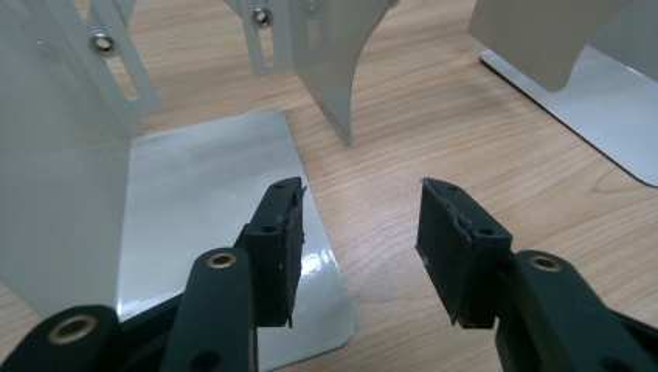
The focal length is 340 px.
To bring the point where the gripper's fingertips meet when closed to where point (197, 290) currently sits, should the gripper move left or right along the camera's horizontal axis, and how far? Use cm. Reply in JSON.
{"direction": "left", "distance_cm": 3.3}

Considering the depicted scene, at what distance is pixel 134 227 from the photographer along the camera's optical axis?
148mm

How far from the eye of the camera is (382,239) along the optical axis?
14.4cm

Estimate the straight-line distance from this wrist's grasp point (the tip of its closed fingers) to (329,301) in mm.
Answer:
39

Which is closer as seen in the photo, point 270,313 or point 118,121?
point 270,313

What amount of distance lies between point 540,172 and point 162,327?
0.579 ft

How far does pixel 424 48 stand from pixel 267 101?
0.13 m

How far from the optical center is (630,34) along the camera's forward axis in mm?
219

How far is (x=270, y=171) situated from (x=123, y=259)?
2.92 inches

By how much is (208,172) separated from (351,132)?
79mm

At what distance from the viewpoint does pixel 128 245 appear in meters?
0.14

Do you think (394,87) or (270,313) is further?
(394,87)

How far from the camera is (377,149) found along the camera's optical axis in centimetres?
17.9

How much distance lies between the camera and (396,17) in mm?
281

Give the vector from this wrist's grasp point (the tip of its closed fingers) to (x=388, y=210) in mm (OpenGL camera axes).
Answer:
(17, -3, -41)

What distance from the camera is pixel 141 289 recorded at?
13.0 centimetres

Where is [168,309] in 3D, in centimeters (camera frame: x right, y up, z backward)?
(-3.0, -2.3, -6.3)

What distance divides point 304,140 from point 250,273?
126 millimetres

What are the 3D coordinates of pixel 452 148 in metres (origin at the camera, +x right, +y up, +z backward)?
(0.066, 0.021, -0.180)

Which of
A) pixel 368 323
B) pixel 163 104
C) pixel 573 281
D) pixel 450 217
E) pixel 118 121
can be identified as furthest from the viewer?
pixel 163 104

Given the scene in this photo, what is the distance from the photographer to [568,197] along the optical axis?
0.518 ft

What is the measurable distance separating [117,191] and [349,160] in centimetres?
11.1

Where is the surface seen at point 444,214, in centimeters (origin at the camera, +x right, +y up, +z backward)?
(2.9, -0.7, -8.4)

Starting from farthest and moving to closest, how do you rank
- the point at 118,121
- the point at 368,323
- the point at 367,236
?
the point at 118,121, the point at 367,236, the point at 368,323

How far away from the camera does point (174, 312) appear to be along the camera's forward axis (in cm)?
6.4

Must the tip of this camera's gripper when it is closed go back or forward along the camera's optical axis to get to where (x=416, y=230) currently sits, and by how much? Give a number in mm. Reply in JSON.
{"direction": "forward", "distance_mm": 34}

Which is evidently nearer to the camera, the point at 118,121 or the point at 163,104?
the point at 118,121
